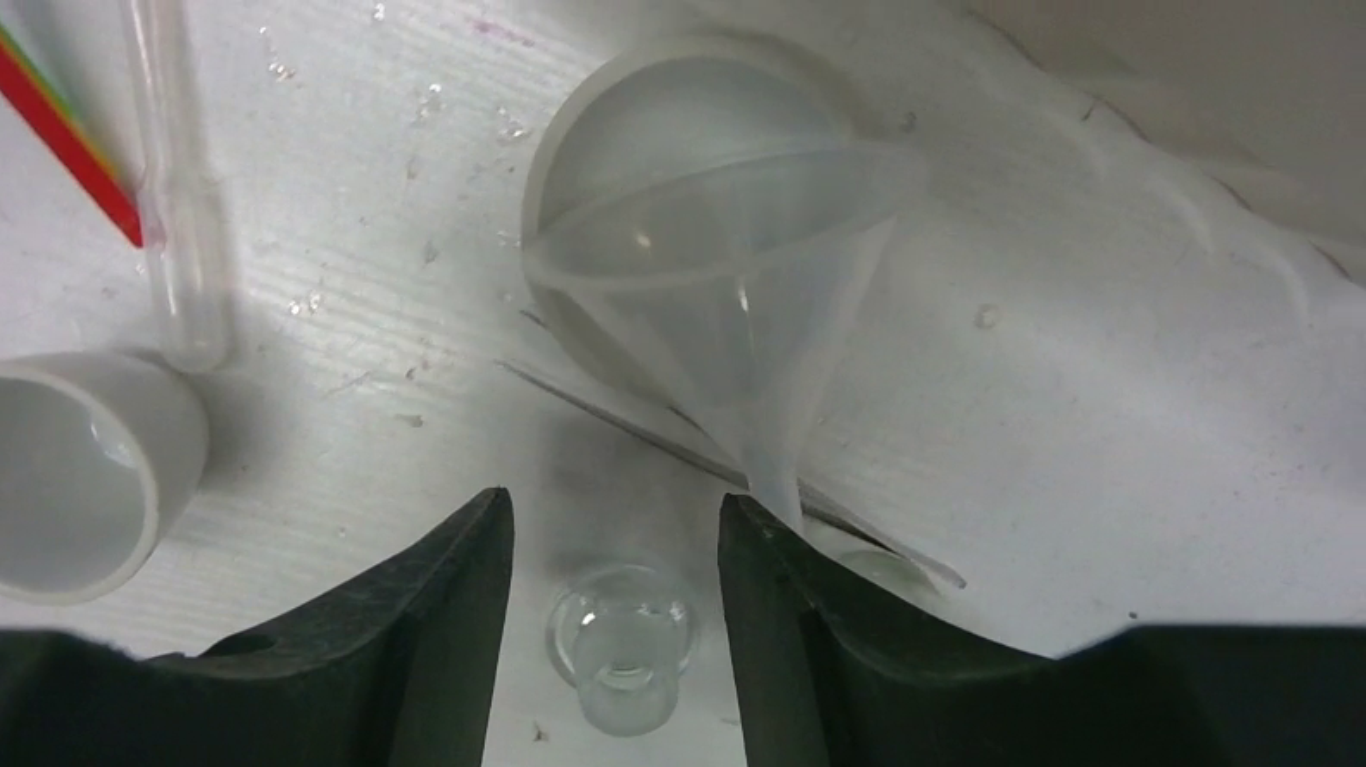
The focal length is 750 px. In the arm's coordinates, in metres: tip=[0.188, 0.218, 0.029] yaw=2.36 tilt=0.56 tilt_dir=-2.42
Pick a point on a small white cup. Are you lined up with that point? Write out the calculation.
Small white cup: at (52, 438)
Spot straight below the gripper: (610, 459)
Error right in the image ≈ -0.115 m
Error up in the image ≈ 0.011 m
Image right, in the arm's axes = (cos(yaw), sin(yaw)) = (cos(2.36), sin(2.36)) = (-0.710, 0.704)
Image up, in the arm's axes = (-sin(yaw), cos(yaw)) = (-0.704, -0.710)
Move = error right × image right + error up × image up = -0.115 × (-0.710, 0.704) + 0.011 × (-0.704, -0.710) = (0.074, -0.089) m
Target = tip + move = (0.188, 0.218) + (0.074, -0.089) = (0.262, 0.129) m
Length of the move = √(0.074² + (-0.089)²) = 0.116 m
Lined up (within 0.02 m)? 0.116 ≥ 0.02, so no
